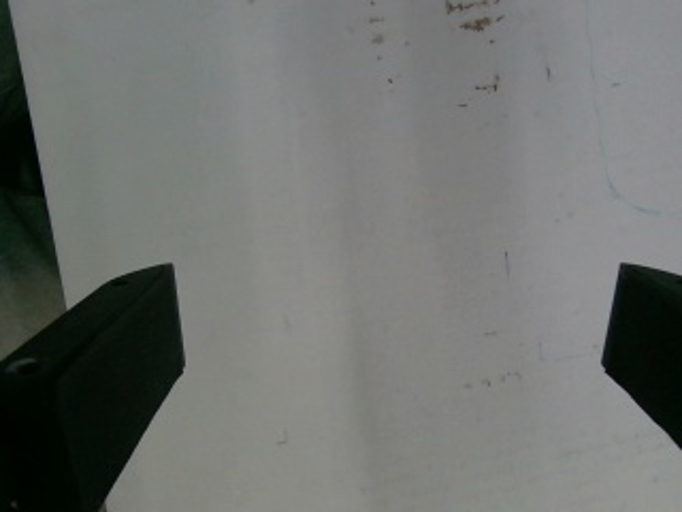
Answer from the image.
1. How far off is the spot at pixel 638,254 from whoever took this picture?
(A) 26 cm
(B) 46 cm
A
2. how far the spot at pixel 295,152 from the spot at pixel 197,190
(A) 6 cm
(B) 9 cm
A
3. how far away is the spot at pixel 435,52 from the spot at pixel 638,254
(A) 29 cm
(B) 51 cm
(C) 91 cm
(D) 16 cm
D
